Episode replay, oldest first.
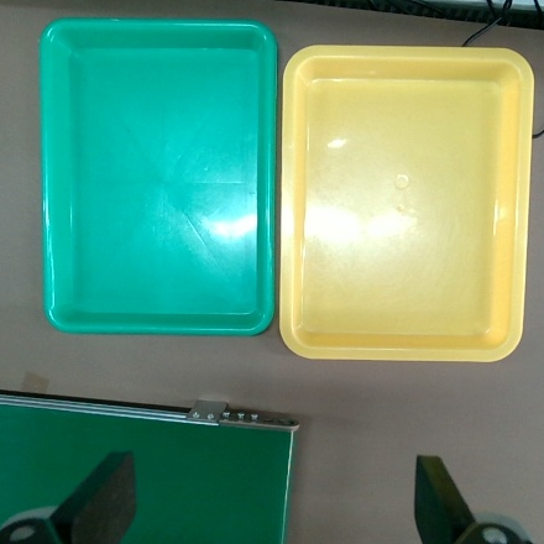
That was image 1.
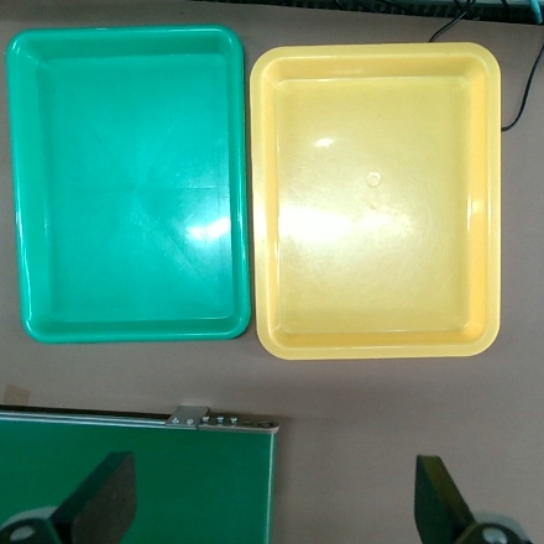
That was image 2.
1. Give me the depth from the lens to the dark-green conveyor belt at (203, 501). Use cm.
49.0 centimeters.
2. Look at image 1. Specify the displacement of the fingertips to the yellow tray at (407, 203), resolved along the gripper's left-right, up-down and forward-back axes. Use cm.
12.3 centimeters to the right / 11.6 centimeters up / 38.8 centimeters forward.
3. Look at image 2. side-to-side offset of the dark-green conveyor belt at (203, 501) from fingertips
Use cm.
9.7 centimeters to the left.
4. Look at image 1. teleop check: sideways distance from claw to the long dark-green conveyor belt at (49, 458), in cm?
25.5 centimeters to the left.
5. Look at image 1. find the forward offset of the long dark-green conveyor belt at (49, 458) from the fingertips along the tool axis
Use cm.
31.1 centimeters.
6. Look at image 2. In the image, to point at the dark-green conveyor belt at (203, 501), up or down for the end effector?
Down.
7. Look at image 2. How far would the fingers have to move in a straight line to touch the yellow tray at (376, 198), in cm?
41.7 centimeters.
